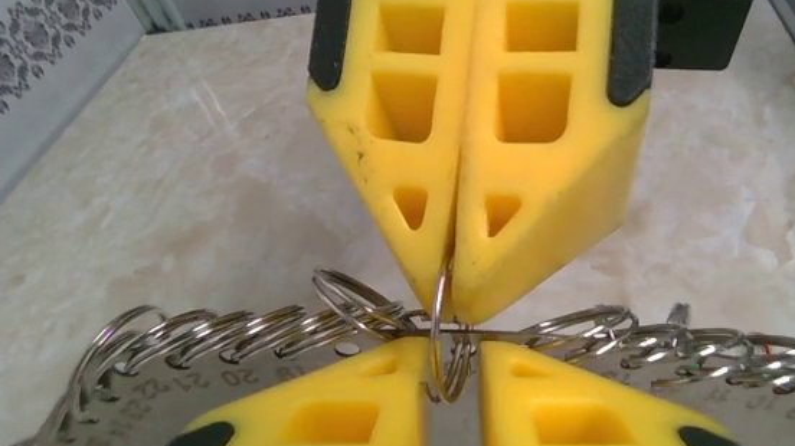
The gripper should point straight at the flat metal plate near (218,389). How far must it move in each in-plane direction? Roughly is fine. 5 centimetres to the left and 3 centimetres down to line up with the flat metal plate near (218,389).
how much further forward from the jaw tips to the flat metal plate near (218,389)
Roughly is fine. I'd say 2 centimetres.
